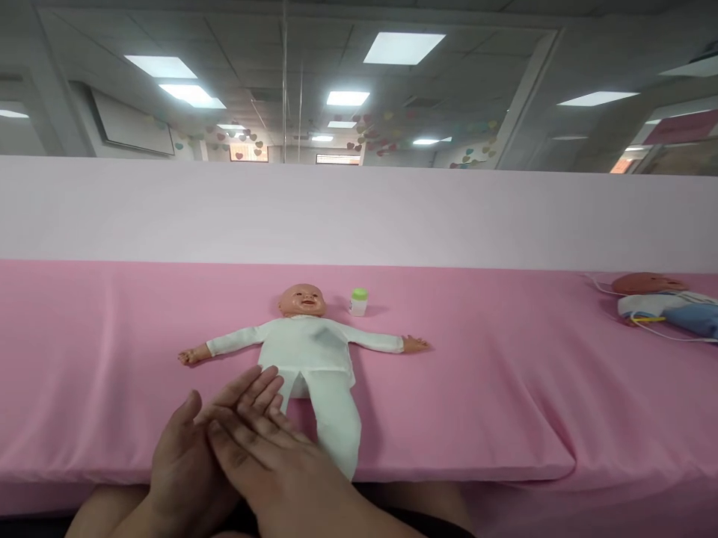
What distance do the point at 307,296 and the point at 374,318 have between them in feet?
0.69

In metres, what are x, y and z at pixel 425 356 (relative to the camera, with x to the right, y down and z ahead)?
(0.125, 0.234, 0.528)

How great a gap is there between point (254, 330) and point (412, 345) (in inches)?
13.48

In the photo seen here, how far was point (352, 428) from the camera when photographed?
0.31 metres

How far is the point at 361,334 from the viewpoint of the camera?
1.694 feet

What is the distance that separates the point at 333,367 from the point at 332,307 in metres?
0.29

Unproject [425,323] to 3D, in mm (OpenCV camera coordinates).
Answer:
(157, 184, 659)

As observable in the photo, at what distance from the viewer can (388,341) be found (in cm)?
52.2

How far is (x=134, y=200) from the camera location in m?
1.42

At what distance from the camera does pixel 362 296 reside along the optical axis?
0.63 m

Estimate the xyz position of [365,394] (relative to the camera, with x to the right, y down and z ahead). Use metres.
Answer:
(0.007, 0.281, 0.416)

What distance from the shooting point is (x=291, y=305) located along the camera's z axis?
1.657 ft

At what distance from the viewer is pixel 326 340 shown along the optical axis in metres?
0.45

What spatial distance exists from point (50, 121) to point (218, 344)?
2646 mm

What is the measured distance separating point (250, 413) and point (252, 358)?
0.685 ft

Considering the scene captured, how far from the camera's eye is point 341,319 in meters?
0.62

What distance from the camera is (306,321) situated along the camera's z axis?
49.0 centimetres
